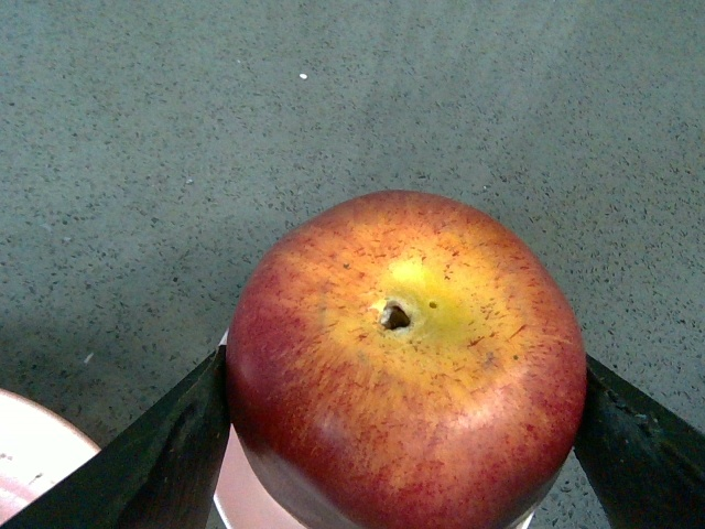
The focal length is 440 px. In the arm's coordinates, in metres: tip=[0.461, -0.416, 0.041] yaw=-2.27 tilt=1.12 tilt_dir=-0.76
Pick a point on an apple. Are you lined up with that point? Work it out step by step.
Apple: pixel (404, 358)
Where the gripper would land if lowered vertically: (390, 363)
Error right in the image ≈ -0.004 m
Error up in the image ≈ -0.011 m
Image right, in the arm's axes = (cos(yaw), sin(yaw)) = (cos(-2.27), sin(-2.27)) = (-0.644, -0.765)
Image up, in the arm's axes = (-sin(yaw), cos(yaw)) = (0.765, -0.644)
Move = error right × image right + error up × image up = -0.004 × (-0.644, -0.765) + (-0.011) × (0.765, -0.644) = (-0.006, 0.010) m
Target = tip + move = (0.461, -0.416) + (-0.006, 0.010) = (0.455, -0.406) m
Length of the move = √((-0.006)² + 0.010²) = 0.012 m
Lined up (within 0.02 m)? 0.012 < 0.02, so yes
